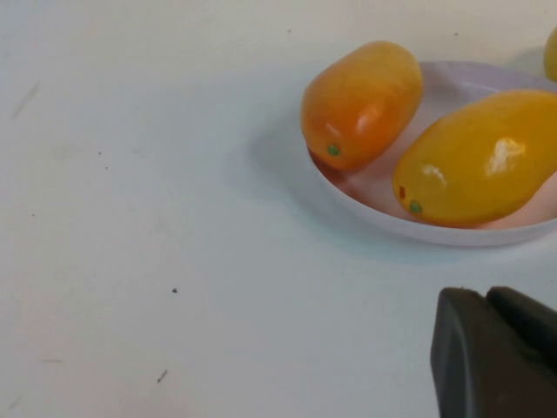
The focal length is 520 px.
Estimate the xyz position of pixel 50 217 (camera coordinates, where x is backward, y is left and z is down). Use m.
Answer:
(-0.343, 0.146, 0.001)

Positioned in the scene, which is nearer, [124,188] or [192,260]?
[192,260]

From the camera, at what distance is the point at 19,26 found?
0.61 m

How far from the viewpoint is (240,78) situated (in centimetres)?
45.8

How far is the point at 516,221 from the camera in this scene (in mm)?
291

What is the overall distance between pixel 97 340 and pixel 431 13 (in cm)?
43.5

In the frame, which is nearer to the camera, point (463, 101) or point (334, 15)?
point (463, 101)

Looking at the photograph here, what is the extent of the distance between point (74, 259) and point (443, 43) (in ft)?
1.17

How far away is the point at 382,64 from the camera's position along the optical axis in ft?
1.06

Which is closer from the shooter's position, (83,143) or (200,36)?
(83,143)

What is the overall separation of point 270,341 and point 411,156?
0.12 metres

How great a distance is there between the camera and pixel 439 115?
37.6cm

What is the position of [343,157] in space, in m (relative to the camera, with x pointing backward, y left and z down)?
(-0.305, -0.040, -0.034)

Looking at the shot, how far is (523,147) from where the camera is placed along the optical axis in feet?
0.85

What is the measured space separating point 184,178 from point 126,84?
163 mm

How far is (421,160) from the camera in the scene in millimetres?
273

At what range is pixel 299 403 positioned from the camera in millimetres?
228
